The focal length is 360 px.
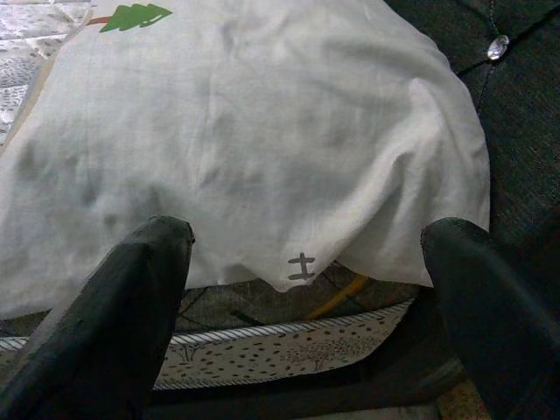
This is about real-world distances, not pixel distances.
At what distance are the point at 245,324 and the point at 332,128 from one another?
0.182 meters

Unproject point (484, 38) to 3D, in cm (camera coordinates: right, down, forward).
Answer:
(17.1, -14.2, 29.9)

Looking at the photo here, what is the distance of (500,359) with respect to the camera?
7.0 centimetres

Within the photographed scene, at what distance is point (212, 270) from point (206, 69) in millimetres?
134

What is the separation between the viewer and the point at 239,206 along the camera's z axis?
8.91 inches

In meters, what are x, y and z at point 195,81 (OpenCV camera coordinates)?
(-0.053, -0.079, 0.223)

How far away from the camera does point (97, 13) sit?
26.1cm

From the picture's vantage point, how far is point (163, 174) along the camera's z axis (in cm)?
21.8

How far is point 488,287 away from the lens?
73 millimetres

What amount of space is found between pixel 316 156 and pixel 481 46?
0.192 m

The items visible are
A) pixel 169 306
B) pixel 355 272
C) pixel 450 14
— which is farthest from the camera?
pixel 450 14

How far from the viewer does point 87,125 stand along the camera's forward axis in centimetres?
21.4

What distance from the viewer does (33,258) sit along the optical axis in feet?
0.722

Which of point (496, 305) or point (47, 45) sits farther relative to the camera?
point (47, 45)

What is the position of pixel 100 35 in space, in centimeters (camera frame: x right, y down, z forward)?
(-12.0, -11.4, 23.6)

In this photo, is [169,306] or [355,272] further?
[355,272]

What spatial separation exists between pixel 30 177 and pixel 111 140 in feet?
0.172

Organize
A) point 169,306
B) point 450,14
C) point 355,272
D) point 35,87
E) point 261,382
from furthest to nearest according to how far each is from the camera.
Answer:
point 261,382 > point 450,14 > point 355,272 > point 35,87 > point 169,306

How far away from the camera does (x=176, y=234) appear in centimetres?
9.0

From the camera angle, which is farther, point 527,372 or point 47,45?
point 47,45

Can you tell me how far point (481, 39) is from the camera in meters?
0.301

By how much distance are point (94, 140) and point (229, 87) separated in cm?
8.8

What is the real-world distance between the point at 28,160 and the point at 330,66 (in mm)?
194
